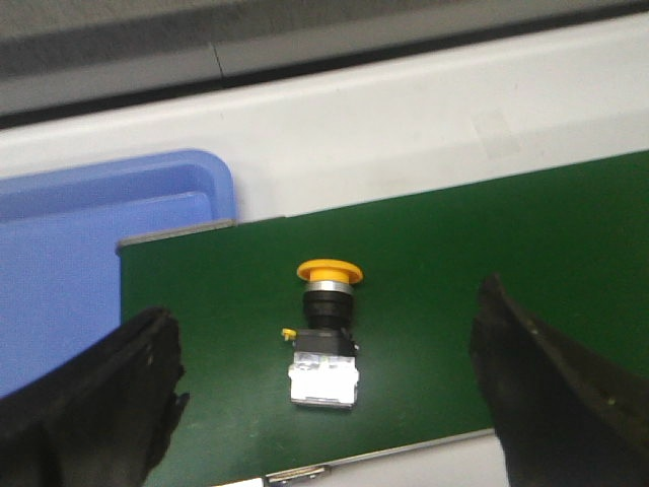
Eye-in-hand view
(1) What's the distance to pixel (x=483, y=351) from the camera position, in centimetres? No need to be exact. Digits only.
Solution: 11
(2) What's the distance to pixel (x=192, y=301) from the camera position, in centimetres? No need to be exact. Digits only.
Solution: 31
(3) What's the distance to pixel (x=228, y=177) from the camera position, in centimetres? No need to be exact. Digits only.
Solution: 38
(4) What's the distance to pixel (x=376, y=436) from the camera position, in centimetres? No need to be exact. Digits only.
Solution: 27
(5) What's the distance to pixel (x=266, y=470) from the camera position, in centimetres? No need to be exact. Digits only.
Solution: 26
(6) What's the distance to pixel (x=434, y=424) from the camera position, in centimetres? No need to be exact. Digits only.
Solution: 27
